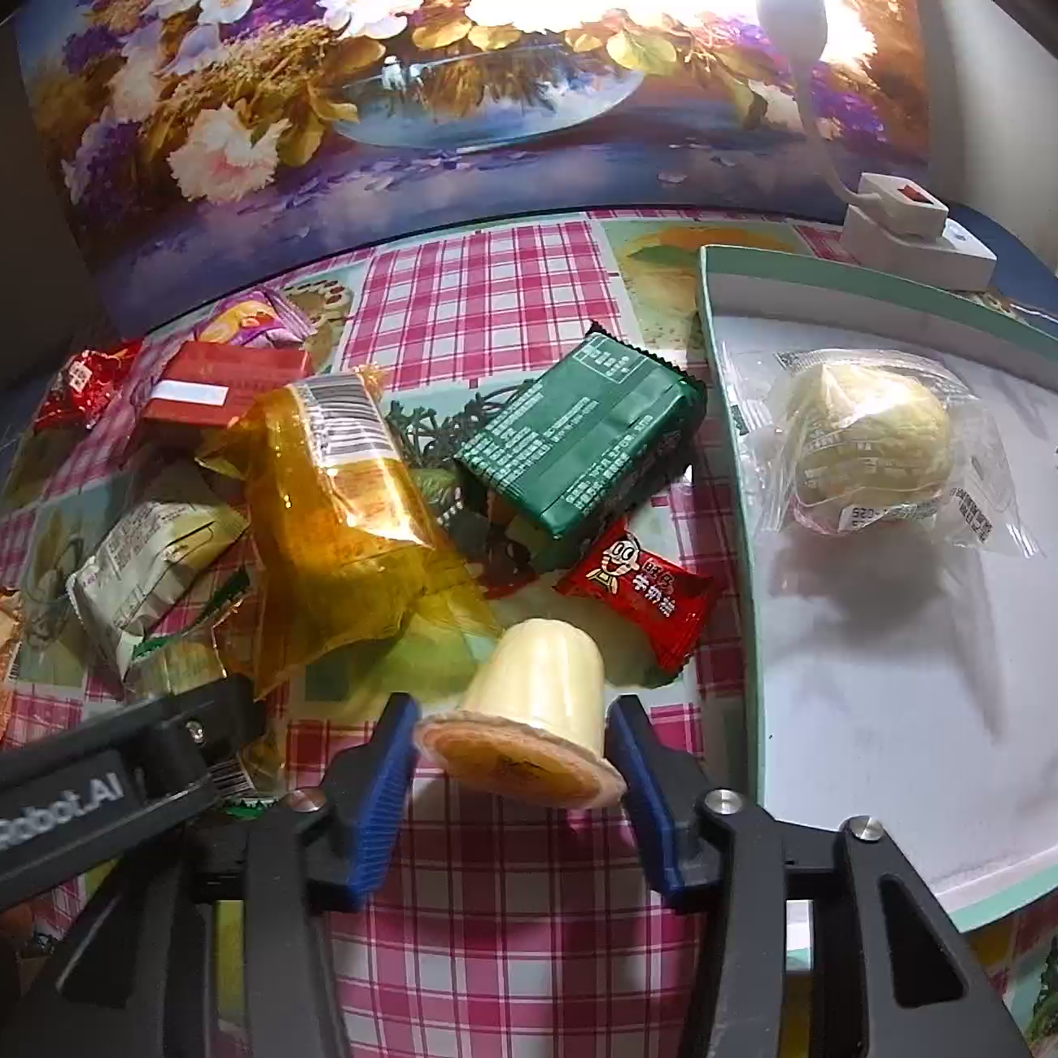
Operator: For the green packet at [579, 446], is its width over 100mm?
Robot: no
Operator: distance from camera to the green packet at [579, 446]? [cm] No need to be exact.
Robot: 13cm
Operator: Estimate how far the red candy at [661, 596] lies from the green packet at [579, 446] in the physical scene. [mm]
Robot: 46mm
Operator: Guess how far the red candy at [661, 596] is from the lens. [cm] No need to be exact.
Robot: 13cm
